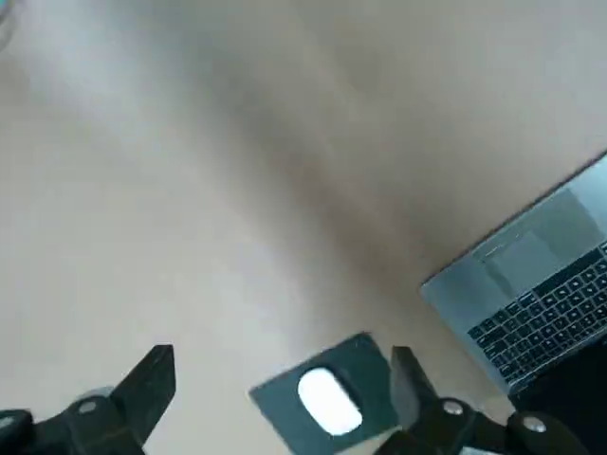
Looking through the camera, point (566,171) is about 44.6 cm away.
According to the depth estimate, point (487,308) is 48.8 cm from the camera.
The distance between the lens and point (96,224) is 51.1 cm.
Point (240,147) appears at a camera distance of 47.1 cm.
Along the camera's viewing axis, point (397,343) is 51.7 cm out.
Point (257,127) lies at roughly 46.3 cm from the camera.
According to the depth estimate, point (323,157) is 46.5 cm from the camera.
